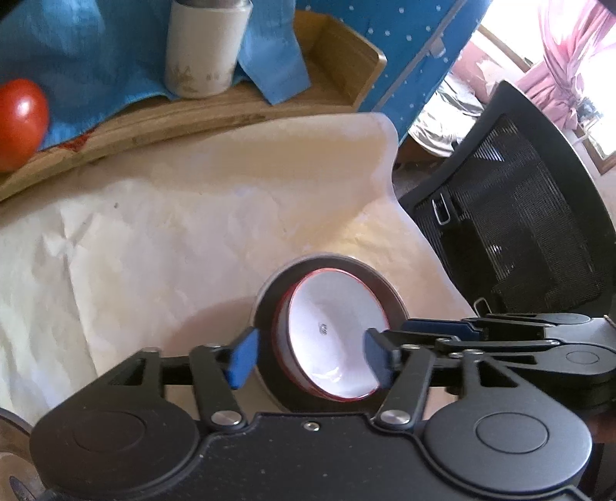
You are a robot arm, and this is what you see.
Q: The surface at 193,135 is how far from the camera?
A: Approximately 22.2 centimetres.
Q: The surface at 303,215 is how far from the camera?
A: Approximately 27.9 centimetres.
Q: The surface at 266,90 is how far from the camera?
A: Approximately 23.5 centimetres.
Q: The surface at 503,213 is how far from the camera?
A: Approximately 45.4 centimetres.
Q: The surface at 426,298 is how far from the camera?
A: Approximately 29.1 centimetres.
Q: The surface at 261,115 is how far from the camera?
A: Approximately 23.7 centimetres.
